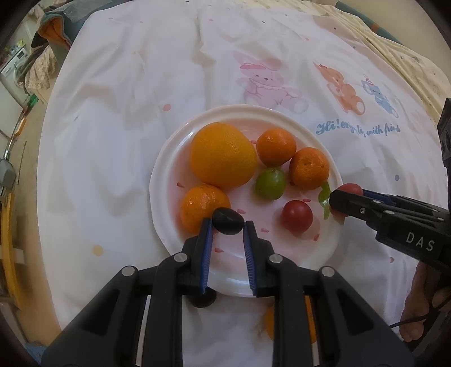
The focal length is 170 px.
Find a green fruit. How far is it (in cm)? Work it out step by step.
Position in the image: (271, 181)
Edge pixels: (266, 198), (275, 168)
Size in pixels = √((275 − 266)² + (198 − 168)²) = 31 px
Actual size ≈ 3.0 cm
Depth = focal length × actual size / size in pixels = 170 × 3.0 / 31 = 16.5 cm
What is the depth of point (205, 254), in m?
0.083
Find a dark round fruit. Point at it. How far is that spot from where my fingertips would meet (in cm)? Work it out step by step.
Where the fingertips would meet: pixel (226, 226), depth ≈ 13.1 cm
Dark round fruit: pixel (229, 222), depth ≈ 11.3 cm
Forward = object depth − fingertip depth = 11.3 − 13.1 = -1.8 cm
Right of the fingertips ≈ 0.2 cm
Down from the fingertips ≈ -0.8 cm
Distance = √(forward² + right² + down²) = √((-1.8)² + 0.2² + (-0.8)²) = 2.0 cm
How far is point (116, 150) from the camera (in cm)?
16.2
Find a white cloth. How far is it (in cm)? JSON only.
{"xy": [138, 58], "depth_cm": 21.7}
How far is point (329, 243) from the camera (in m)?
0.142
